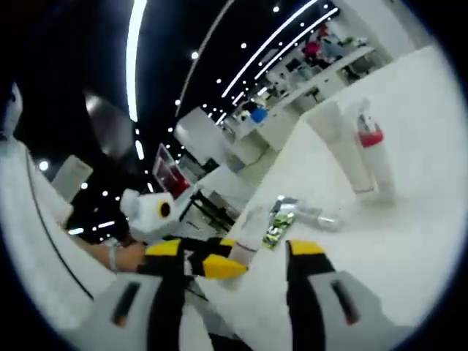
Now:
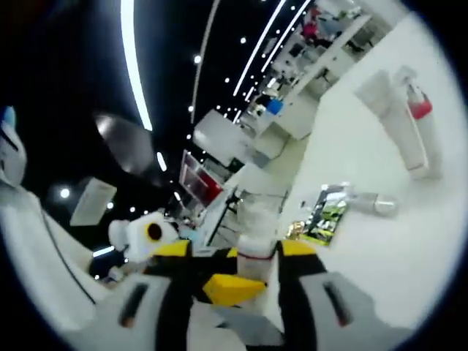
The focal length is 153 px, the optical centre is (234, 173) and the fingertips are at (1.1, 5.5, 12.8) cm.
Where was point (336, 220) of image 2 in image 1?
[284, 228]
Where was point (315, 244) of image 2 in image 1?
[263, 246]
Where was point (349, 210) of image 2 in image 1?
[296, 221]
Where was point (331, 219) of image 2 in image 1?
[280, 226]
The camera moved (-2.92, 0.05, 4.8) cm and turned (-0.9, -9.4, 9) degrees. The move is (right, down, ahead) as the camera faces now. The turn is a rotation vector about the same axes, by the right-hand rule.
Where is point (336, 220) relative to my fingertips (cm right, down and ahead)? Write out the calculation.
In image 1: (284, 228)
Lens distortion: too large to triangulate
Depth by eye: about 26.3 cm
Right of the camera: about 21.7 cm
Down from the camera: about 10.0 cm
From the fingertips = (right, down, depth) - fingertips = (21.7, 10.0, 26.3) - (1.1, 5.5, 12.8) = (20.6, 4.5, 13.5) cm
Between the fingers? no
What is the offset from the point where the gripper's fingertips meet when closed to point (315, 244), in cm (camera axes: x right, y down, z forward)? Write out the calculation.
In image 1: (263, 246)
Lens distortion: too large to triangulate
Depth by eye: about 28.0 cm
Right of the camera: about 17.9 cm
Down from the camera: about 15.8 cm
From the fingertips = (right, down, depth) - fingertips = (17.9, 15.8, 28.0) - (1.1, 5.5, 12.8) = (16.8, 10.3, 15.2) cm
Between the fingers? no
